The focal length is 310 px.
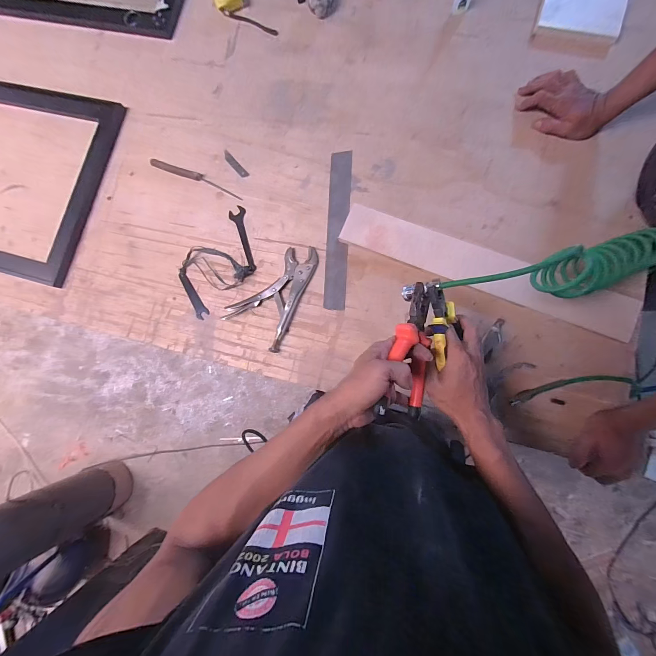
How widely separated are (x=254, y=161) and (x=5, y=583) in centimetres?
158.3

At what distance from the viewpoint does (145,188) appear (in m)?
0.70

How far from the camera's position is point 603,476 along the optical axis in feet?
1.75

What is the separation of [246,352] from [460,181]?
0.57m

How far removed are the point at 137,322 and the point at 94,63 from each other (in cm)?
63.9

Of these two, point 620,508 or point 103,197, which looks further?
point 620,508

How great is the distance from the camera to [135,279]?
674mm

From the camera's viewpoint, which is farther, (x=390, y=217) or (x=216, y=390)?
(x=216, y=390)

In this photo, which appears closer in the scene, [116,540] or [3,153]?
[3,153]

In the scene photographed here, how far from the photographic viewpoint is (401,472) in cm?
33.7

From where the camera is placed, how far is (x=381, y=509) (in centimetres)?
28.1

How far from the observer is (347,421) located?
37.3cm

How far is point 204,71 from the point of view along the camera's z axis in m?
0.71

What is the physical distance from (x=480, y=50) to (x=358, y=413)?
0.79 meters

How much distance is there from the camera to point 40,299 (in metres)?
0.68

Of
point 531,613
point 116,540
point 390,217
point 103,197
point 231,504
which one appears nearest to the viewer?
point 531,613

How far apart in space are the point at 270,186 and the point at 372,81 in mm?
321

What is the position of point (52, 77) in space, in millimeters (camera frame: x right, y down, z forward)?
(-663, -602, 736)

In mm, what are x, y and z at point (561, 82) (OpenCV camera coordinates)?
(441, -463, 582)

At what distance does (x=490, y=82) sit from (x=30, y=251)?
104.9 cm

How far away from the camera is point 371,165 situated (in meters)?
0.65

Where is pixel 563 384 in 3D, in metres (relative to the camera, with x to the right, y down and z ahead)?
(0.431, 0.103, 0.565)

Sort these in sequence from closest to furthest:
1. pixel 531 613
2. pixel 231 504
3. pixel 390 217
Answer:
pixel 531 613 → pixel 231 504 → pixel 390 217
